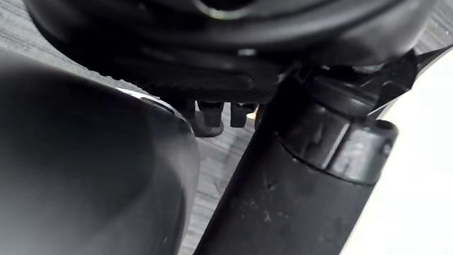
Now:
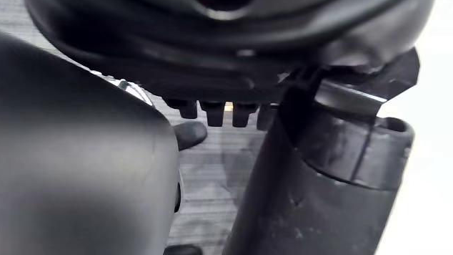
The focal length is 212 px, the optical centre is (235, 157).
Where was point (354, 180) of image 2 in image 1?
moved
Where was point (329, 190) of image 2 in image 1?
moved
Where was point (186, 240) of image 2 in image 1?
hidden
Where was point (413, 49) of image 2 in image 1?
on the gripper
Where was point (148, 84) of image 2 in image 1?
on the gripper
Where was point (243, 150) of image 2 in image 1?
hidden
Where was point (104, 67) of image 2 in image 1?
on the gripper
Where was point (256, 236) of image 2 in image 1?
on the gripper
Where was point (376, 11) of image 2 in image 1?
on the gripper
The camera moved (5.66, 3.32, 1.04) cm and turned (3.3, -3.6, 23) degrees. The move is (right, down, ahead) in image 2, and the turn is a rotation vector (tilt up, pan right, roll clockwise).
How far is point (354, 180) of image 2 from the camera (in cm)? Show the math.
Same point in image 1: it moved, so can't triangulate
Estimated depth ≈ 4.9 cm
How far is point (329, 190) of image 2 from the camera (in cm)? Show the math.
Same point in image 1: it moved, so can't triangulate
Estimated depth ≈ 5.2 cm
